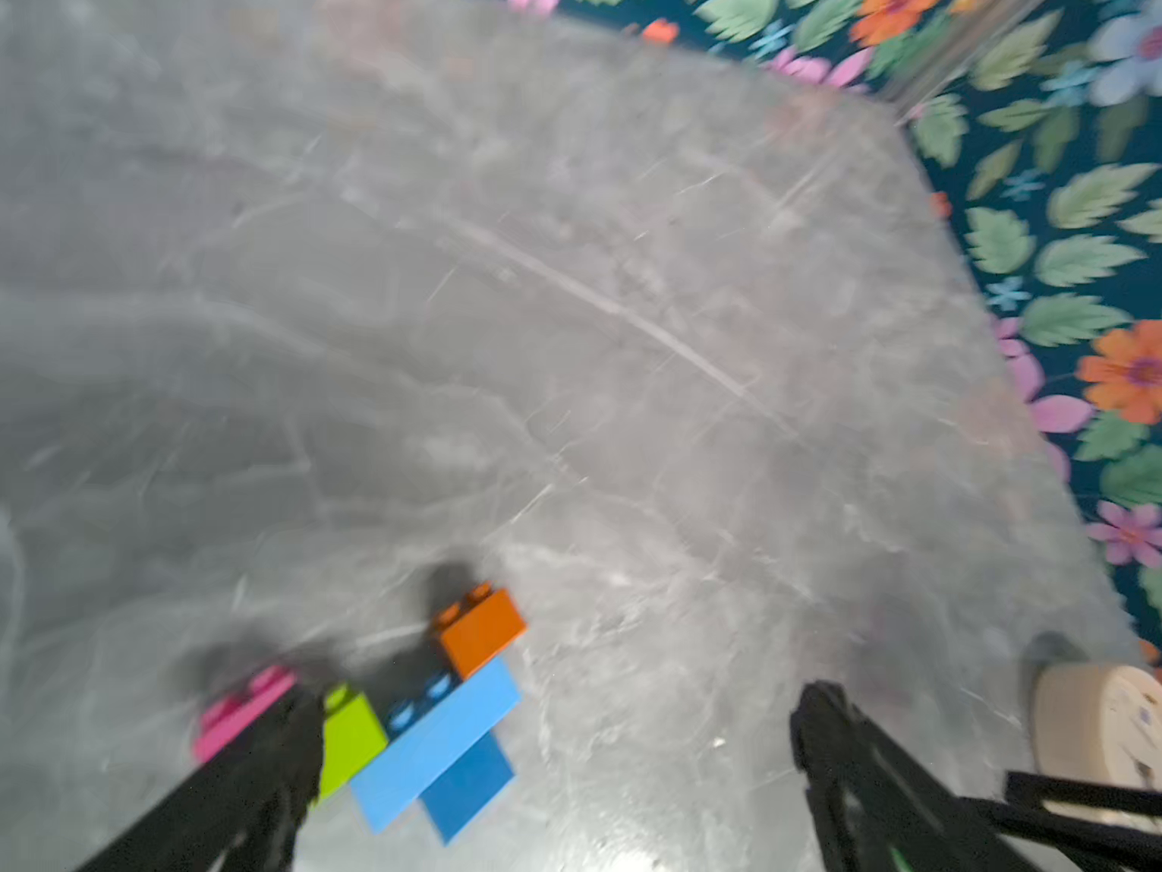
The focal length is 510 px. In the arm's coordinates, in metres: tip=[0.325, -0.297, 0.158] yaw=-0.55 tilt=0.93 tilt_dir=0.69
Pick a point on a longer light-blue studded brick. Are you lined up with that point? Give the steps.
Longer light-blue studded brick: pixel (389, 785)
Spot straight below the gripper: (435, 674)
Offset right in the image ≈ -0.015 m
Offset up in the image ≈ -0.033 m
Image right, in the arm's axes = (cos(yaw), sin(yaw)) = (cos(-0.55), sin(-0.55)) = (0.853, -0.523)
Image up, in the arm's axes = (-sin(yaw), cos(yaw)) = (0.523, 0.853)
Move = offset right × image right + offset up × image up = -0.015 × (0.853, -0.523) + (-0.033) × (0.523, 0.853) = (-0.030, -0.020) m
Target = tip + move = (0.325, -0.297) + (-0.030, -0.020) = (0.295, -0.317) m
Length of the move = √((-0.030)² + (-0.020)²) = 0.036 m
Lined up (within 0.02 m)? 0.036 ≥ 0.02, so no
